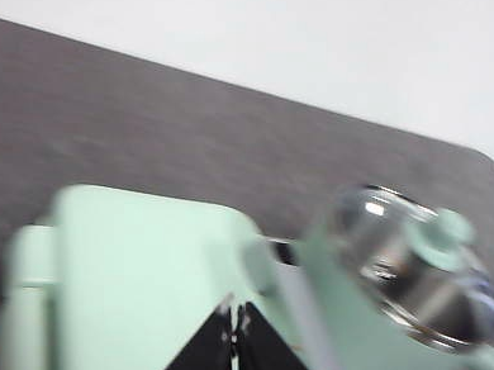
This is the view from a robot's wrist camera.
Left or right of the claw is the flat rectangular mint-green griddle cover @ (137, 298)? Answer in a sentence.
With the gripper as reference, the flat rectangular mint-green griddle cover @ (137, 298) sits to the left.
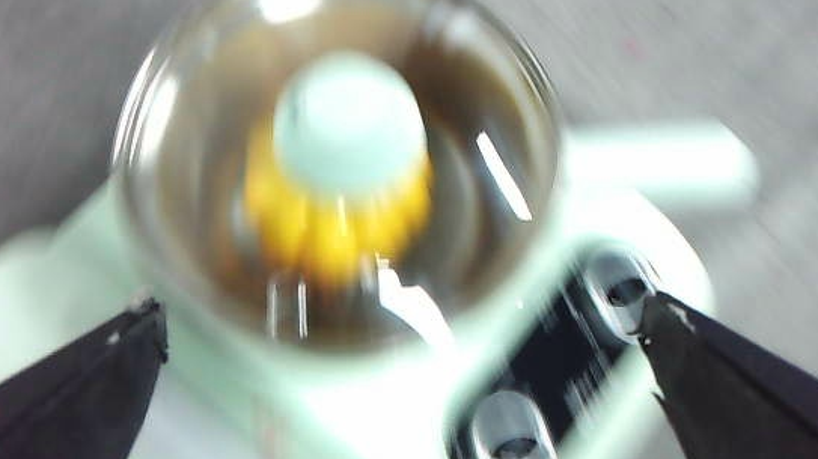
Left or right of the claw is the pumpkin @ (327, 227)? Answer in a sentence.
With the gripper as reference, the pumpkin @ (327, 227) sits to the left.
